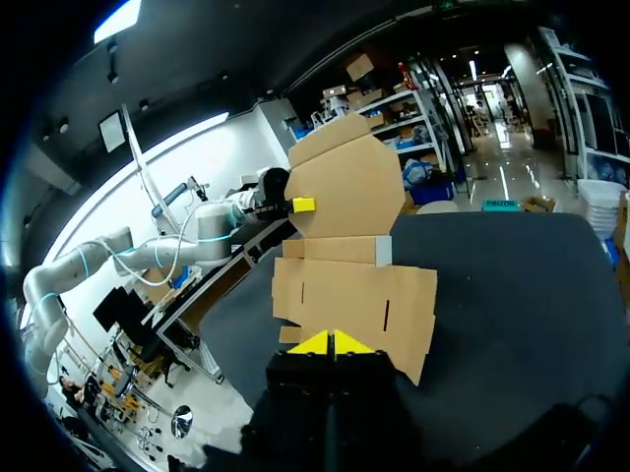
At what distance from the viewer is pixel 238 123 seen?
2913 millimetres

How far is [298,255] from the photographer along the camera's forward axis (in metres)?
0.409

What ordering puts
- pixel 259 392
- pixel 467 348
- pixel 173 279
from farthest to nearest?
1. pixel 173 279
2. pixel 259 392
3. pixel 467 348

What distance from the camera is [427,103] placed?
73.77 inches

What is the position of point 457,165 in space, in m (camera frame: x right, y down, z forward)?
(1.744, -1.171, 2.232)

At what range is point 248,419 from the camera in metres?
0.953

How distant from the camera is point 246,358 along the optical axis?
41.6 centimetres

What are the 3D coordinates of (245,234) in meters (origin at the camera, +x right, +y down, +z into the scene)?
(-0.867, -0.181, 2.034)

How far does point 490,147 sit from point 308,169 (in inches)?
214.35

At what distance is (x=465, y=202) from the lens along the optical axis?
2.001 metres

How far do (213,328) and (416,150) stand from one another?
2.816m

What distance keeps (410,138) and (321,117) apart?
5.039 ft

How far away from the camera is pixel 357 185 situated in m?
0.274

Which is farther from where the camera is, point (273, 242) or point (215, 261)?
point (273, 242)

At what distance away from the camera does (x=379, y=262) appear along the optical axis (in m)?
0.262

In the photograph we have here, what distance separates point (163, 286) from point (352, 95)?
10.105 ft

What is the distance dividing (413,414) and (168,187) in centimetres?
346.1

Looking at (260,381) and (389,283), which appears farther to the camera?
(260,381)

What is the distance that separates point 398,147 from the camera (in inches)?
94.66

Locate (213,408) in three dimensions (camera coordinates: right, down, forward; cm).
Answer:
(-91.5, 124.2, 108.6)

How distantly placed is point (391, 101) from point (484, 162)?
7.216 feet

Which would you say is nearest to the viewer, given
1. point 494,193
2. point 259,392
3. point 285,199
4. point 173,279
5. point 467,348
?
point 467,348

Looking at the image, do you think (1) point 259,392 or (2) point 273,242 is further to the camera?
(2) point 273,242
